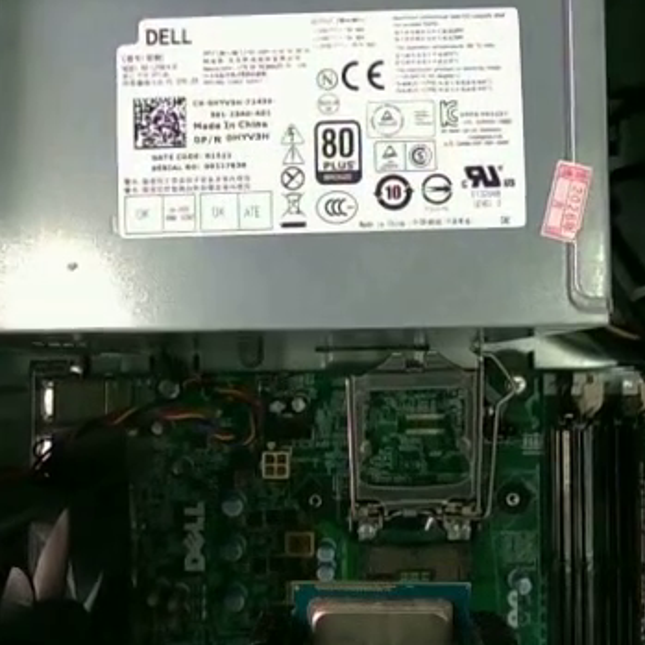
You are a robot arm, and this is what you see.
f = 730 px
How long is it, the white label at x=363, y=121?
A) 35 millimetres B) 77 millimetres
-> B) 77 millimetres
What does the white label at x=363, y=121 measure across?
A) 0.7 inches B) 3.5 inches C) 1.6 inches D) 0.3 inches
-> C) 1.6 inches
